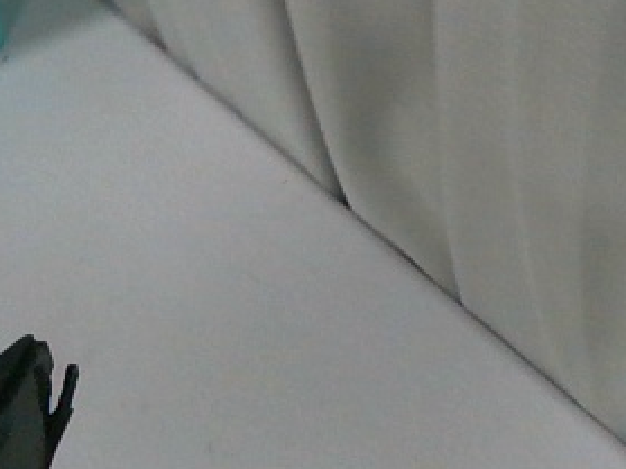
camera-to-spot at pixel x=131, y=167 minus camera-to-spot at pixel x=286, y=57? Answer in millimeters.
94 millimetres

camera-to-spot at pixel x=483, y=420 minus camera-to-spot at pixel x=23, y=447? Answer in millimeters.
260 millimetres

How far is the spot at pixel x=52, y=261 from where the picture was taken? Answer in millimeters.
439 millimetres

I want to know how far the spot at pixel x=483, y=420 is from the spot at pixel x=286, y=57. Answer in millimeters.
171 millimetres

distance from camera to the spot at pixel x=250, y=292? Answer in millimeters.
411 millimetres

